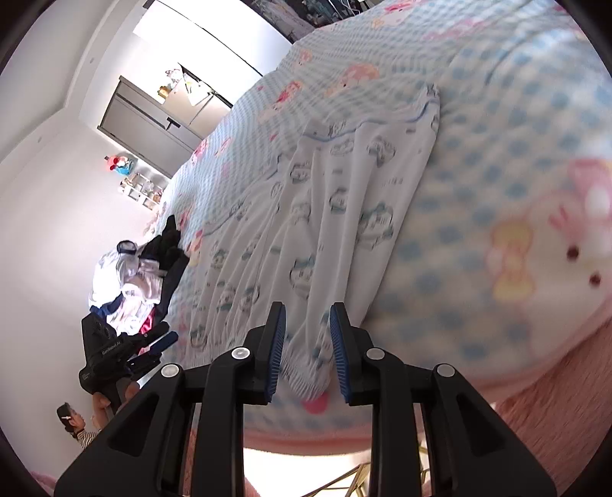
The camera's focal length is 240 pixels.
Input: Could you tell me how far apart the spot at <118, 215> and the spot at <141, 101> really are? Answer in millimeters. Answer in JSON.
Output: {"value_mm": 1419}
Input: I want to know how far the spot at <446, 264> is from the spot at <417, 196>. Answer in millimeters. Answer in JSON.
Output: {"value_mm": 65}
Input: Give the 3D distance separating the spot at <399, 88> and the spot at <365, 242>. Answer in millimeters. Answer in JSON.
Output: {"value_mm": 288}
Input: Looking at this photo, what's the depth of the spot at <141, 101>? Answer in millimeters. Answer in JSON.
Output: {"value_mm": 1907}
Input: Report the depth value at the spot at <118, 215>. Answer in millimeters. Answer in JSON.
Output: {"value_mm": 2079}
